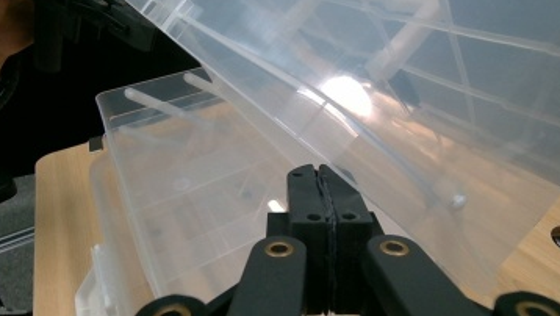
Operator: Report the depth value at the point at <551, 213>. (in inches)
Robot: 15.3 in
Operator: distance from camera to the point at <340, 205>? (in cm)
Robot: 8.5 cm
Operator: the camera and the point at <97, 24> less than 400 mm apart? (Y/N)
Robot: Y
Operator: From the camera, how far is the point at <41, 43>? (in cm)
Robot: 32.9 cm
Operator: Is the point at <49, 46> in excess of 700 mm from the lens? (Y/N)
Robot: N
